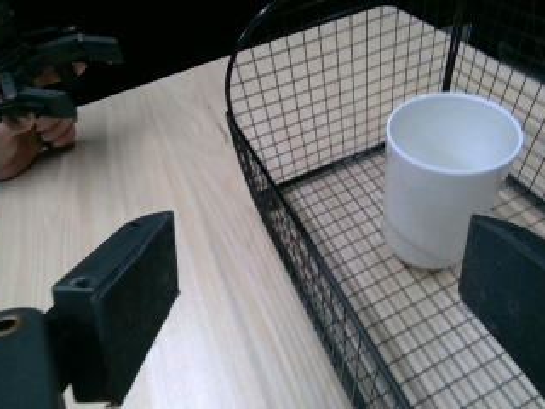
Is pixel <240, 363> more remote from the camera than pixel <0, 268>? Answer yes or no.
No
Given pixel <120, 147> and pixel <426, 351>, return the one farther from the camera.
Pixel <120, 147>
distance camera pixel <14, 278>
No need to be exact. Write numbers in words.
Thirteen inches
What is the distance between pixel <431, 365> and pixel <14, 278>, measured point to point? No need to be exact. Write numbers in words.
Fourteen inches
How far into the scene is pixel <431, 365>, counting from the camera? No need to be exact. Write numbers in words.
Nine inches
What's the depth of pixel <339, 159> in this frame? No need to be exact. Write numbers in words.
Fourteen inches
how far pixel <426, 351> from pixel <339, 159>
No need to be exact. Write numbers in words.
Seven inches
